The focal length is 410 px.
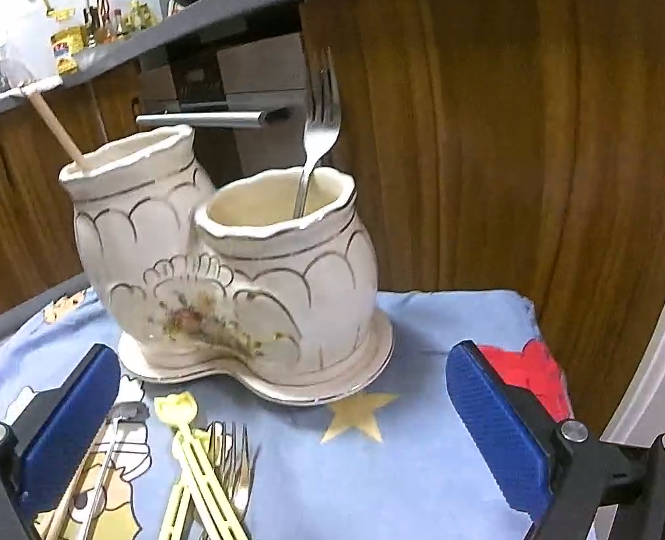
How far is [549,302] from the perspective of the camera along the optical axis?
37.4cm

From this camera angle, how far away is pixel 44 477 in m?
0.06

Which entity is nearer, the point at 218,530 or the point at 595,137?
the point at 218,530

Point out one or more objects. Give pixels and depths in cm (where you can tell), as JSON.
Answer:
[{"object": "holder", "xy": [232, 279], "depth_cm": 17.9}, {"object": "chopstick", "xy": [58, 128]}, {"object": "fork", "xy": [317, 135], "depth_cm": 21.7}, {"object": "spoon", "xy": [113, 437], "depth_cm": 21.0}]

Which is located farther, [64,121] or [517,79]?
[64,121]

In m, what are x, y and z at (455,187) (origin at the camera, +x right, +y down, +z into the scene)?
(0.129, -0.082, 0.399)

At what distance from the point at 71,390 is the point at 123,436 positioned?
171mm

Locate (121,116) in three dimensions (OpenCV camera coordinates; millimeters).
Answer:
(-600, -440, 987)

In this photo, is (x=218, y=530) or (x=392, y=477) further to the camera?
(x=392, y=477)

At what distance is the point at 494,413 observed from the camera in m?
0.09

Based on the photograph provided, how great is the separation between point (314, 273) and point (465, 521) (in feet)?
0.45

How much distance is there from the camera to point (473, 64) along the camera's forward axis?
31.6 centimetres

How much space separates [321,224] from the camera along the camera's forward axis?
17.1 cm

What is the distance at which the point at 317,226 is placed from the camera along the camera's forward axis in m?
0.17

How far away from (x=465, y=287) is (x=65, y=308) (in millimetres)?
425

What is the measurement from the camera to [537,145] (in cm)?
31.3

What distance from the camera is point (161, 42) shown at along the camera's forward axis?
23.76 inches

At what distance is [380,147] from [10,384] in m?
0.44
